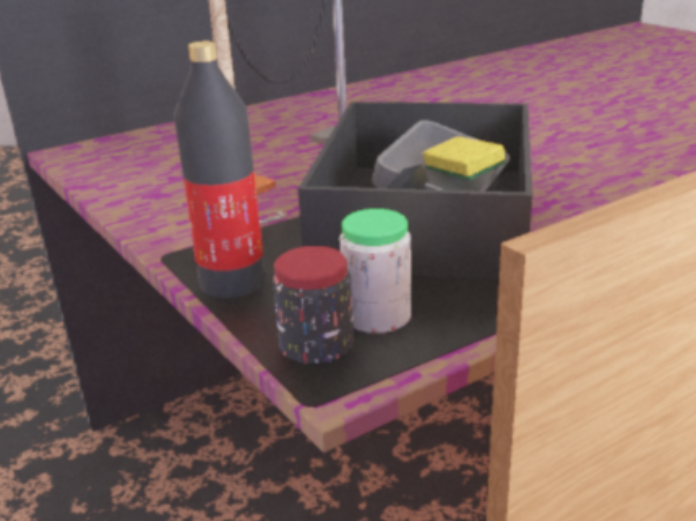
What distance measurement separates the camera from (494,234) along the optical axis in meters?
1.040

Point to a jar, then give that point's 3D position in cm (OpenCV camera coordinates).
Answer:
(378, 270), at (3.5, 1.1, 91.4)

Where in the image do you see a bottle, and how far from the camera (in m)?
(219,179), 0.982 m

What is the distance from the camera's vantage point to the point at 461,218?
1.038 m

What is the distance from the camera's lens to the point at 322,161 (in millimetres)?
1161

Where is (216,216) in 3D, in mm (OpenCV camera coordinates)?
(-161, -53, 1004)

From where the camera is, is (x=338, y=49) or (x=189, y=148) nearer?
(x=189, y=148)

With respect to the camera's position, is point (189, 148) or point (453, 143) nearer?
point (189, 148)

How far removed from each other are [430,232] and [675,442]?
467mm

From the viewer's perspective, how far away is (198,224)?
101.8cm

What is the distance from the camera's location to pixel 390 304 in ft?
3.076

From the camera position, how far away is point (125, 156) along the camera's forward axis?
157.5 cm

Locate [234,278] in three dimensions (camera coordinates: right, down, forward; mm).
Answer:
(-146, 23, 1044)

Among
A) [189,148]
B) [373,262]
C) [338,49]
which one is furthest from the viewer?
[338,49]

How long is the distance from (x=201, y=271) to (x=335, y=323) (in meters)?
0.249

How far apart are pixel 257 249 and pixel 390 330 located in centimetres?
21.7

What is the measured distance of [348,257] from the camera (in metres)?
0.924

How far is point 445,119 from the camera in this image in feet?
4.546

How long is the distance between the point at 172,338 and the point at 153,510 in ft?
1.423

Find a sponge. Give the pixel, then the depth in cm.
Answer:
[464, 158], 116.3 cm
